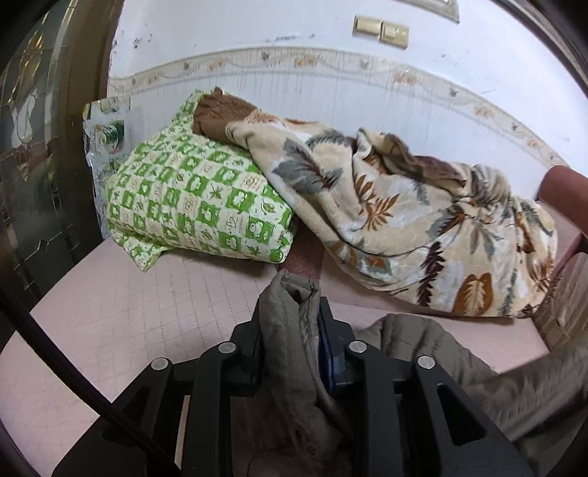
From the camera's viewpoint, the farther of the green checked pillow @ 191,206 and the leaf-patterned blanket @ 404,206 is the leaf-patterned blanket.
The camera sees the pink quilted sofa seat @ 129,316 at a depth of 33.2 centimeters.
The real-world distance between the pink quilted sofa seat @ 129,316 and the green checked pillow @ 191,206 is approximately 24.6 centimeters.
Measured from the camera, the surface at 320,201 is 37.7 centimeters away.
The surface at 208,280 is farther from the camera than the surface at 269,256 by 6.8 centimeters.
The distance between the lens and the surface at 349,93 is 54.0 centimeters.
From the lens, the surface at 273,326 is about 8.3 centimeters away.
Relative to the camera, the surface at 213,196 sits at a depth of 36.7 centimeters.
